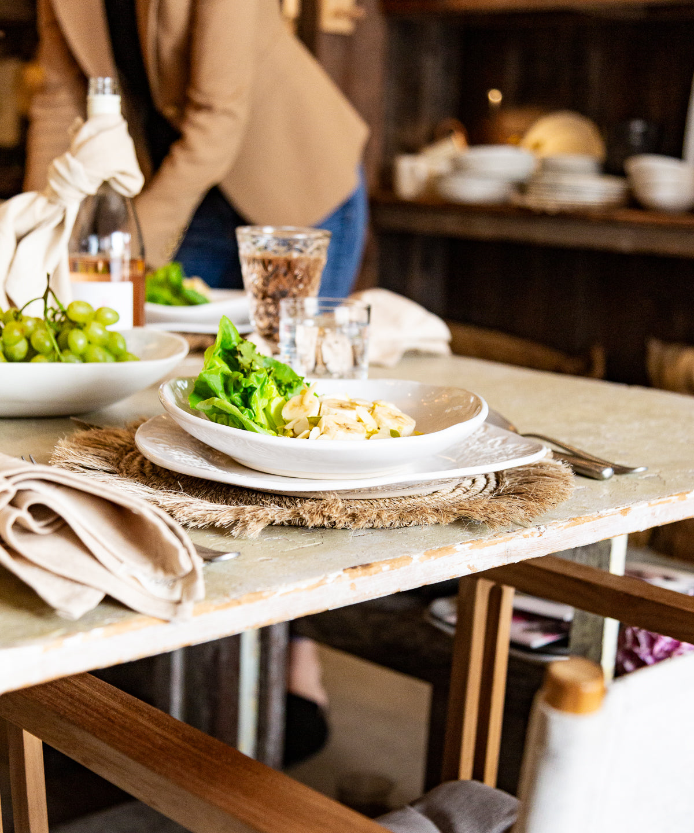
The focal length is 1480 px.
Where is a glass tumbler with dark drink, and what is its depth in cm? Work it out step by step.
Position in the image: (279, 269)
Edge pixels: (257, 331), (296, 227)
Size in the image = sqrt((296 - 257)**2 + (331 - 227)**2) = 111 px
True size ~ 12.3 cm
Distance from the camera = focal length * true size / size in the image = 1480 * 12.3 / 111 = 164.0 cm
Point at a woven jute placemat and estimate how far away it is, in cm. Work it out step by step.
Position in the image: (309, 511)
Edge pixels: (51, 461), (559, 502)
Size in the image = sqrt((559 - 51)**2 + (502 - 461)**2) = 510 px
True size ~ 38.7 cm
Distance from the camera = focal length * true size / size in the image = 1480 * 38.7 / 510 = 112.3 cm
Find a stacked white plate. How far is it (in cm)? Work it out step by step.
Position in the image: (575, 191)
Edge pixels: (525, 193), (628, 191)
Size in the image = sqrt((628 - 525)**2 + (193 - 191)**2) = 103 px
True size ~ 21.1 cm
Distance from the camera = focal length * true size / size in the image = 1480 * 21.1 / 103 = 303.2 cm
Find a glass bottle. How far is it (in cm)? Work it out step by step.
Position in the image: (108, 238)
Edge pixels: (98, 78), (118, 328)
Size in the image = sqrt((118 - 98)**2 + (328 - 78)**2) = 251 px
True size ~ 27.6 cm
Distance from the camera = focal length * true size / size in the image = 1480 * 27.6 / 251 = 162.7 cm
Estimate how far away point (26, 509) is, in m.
0.96
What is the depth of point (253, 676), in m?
2.18
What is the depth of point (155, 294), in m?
1.86
